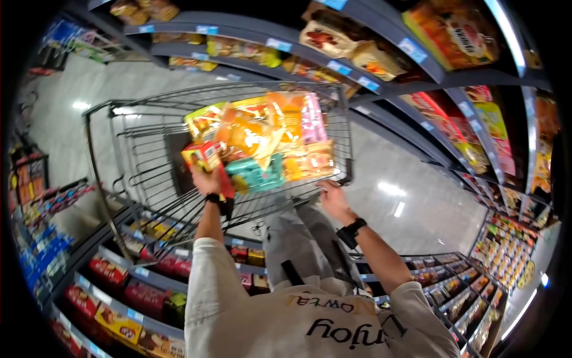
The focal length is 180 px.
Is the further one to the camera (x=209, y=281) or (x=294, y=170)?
(x=294, y=170)

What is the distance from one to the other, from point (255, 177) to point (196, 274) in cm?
44.4

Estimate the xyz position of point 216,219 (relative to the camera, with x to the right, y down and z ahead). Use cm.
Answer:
(-18.1, 10.9, 44.6)

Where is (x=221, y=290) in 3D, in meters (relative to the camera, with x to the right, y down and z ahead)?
(-0.113, 0.197, 0.260)

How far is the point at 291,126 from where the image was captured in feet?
1.884

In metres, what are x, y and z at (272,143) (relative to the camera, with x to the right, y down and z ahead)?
(-0.041, -0.108, 0.568)

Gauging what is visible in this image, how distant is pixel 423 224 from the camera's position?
6.493ft

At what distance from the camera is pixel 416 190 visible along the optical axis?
1.735 meters

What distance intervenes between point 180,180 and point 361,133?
1.175 meters

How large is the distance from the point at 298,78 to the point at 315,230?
0.748 meters

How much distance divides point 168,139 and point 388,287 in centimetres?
76.5

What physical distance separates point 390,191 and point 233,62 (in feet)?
5.687

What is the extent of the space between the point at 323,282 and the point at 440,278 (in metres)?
1.986

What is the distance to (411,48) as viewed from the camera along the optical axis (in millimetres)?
271

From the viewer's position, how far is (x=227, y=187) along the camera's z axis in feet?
2.176

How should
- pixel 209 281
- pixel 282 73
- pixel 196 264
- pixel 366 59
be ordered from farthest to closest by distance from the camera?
pixel 282 73 → pixel 366 59 → pixel 196 264 → pixel 209 281

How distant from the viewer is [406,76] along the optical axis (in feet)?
1.556

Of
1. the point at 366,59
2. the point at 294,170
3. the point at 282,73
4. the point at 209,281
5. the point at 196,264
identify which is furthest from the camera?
the point at 282,73

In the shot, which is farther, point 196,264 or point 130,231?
point 130,231

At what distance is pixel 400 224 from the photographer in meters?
1.840

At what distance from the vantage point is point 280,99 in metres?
0.566

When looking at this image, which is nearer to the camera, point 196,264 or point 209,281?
point 209,281

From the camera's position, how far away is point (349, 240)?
450 millimetres
